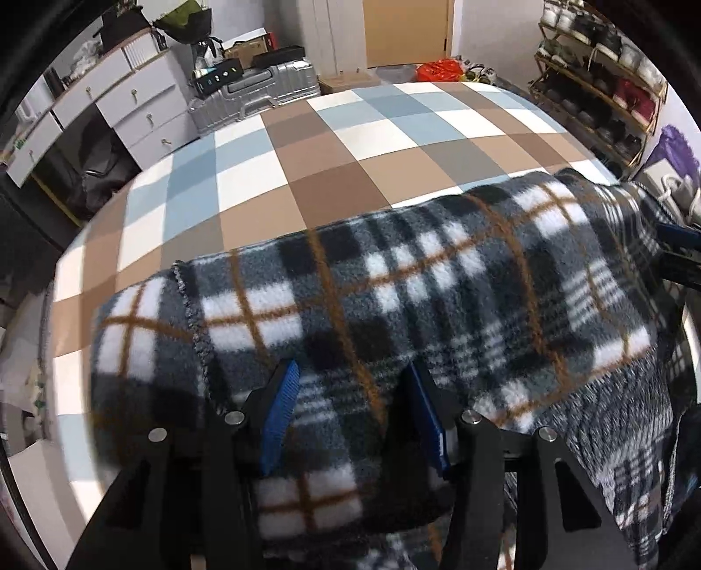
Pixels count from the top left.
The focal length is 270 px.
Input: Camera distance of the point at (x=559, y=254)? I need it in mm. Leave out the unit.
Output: 108
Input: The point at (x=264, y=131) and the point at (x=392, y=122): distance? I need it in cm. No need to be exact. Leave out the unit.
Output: 15
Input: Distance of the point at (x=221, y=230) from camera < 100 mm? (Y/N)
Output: N
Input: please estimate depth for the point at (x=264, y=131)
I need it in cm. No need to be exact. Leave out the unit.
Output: 27
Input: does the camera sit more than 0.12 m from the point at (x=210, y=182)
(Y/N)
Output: Y
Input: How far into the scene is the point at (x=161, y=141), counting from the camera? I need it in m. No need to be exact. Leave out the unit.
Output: 0.84
